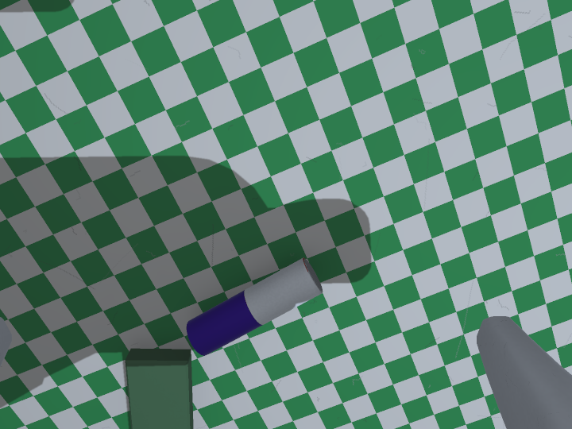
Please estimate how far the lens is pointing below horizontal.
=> 71°
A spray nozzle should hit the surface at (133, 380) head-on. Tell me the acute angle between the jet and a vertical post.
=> 0°
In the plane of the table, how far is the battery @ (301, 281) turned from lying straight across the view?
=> 30°
